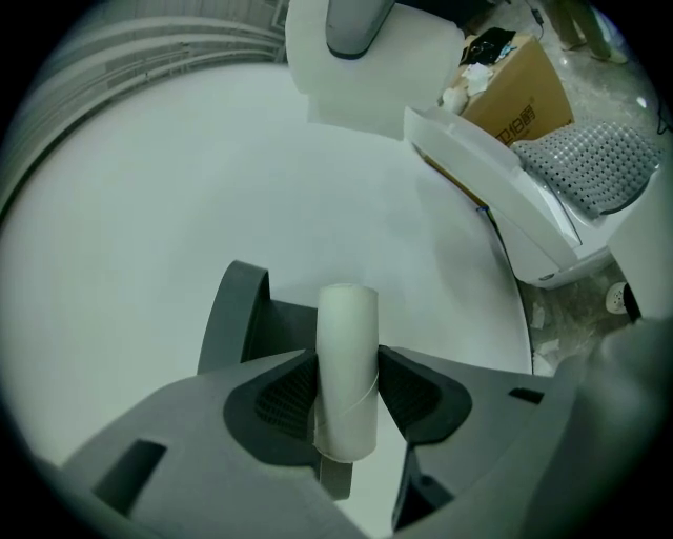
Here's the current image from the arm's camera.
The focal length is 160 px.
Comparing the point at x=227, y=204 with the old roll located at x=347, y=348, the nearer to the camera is the old roll located at x=347, y=348.
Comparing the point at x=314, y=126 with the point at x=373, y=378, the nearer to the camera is the point at x=373, y=378.
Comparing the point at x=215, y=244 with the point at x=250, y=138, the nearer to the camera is the point at x=215, y=244.
